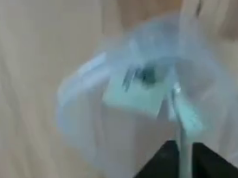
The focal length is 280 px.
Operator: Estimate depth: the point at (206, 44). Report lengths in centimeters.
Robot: 16.4 centimeters
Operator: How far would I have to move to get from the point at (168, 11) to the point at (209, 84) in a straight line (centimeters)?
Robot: 5.6 centimeters
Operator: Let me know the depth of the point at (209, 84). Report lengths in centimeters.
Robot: 18.0 centimeters
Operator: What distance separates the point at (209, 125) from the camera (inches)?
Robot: 7.9 inches
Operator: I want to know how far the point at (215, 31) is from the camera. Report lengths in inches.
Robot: 6.2 inches
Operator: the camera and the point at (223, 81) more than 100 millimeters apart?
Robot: yes
